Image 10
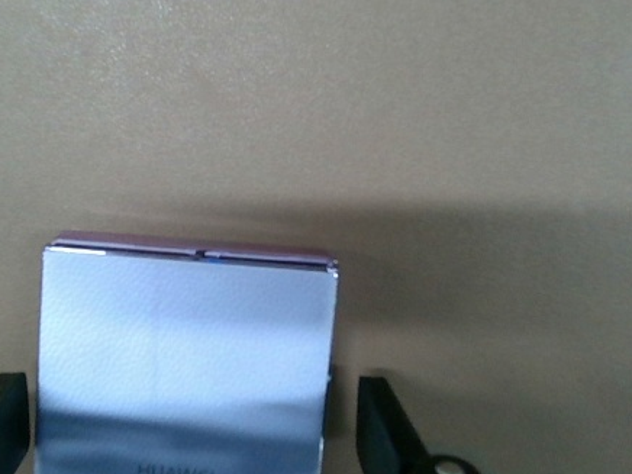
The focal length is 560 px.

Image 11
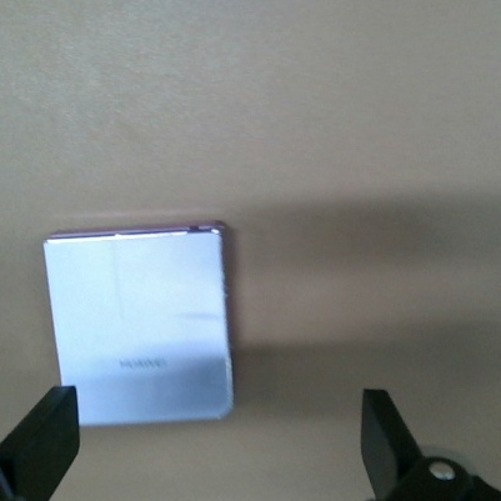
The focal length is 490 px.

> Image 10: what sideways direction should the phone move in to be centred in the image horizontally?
right
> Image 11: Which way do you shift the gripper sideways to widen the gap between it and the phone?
right
